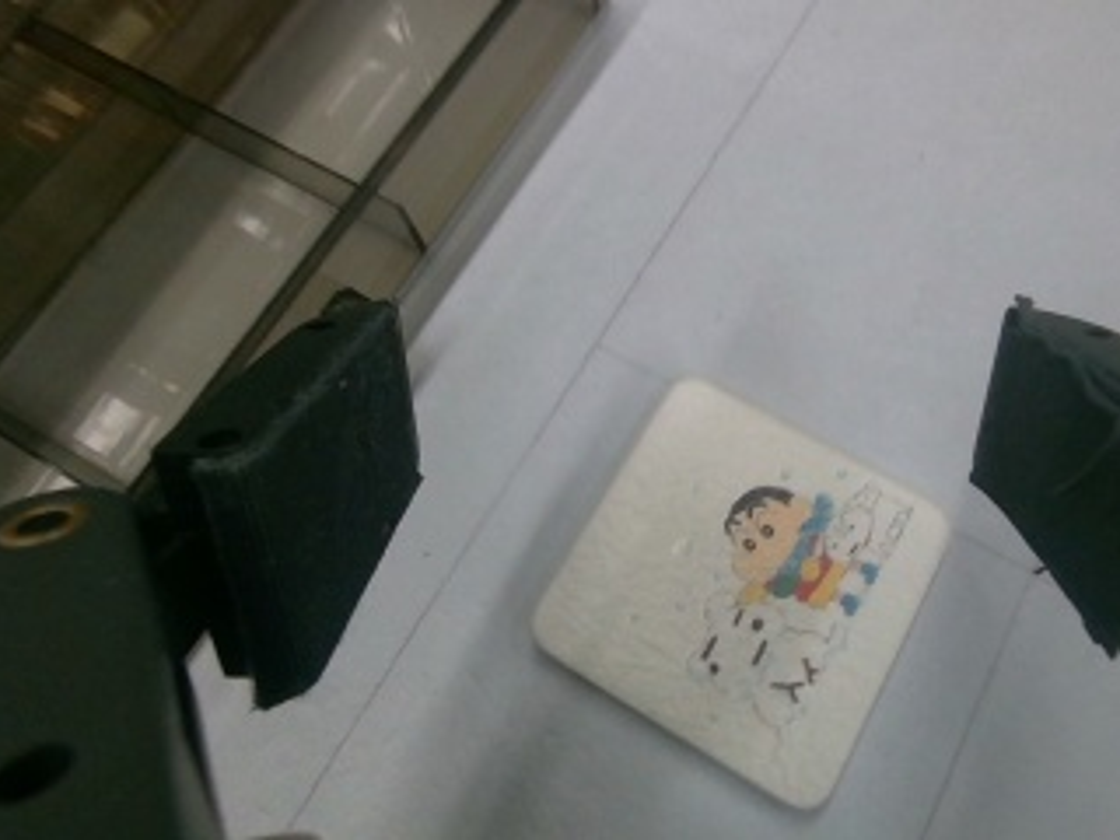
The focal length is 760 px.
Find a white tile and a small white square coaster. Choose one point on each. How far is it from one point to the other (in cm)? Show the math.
White tile: pixel (1107, 754), depth ≈ 12.6 cm
Small white square coaster: pixel (736, 589), depth ≈ 13.4 cm
Difference across the image ≈ 6.7 cm
Depth difference = 13.4 - 12.6 = 0.8 cm
Straight-line distance = sqrt(difference across the image^2 + depth difference^2) = sqrt(6.7^2 + 0.8^2) = 6.7 cm
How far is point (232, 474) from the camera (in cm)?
6.5
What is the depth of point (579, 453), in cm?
14.7
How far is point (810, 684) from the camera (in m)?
0.129
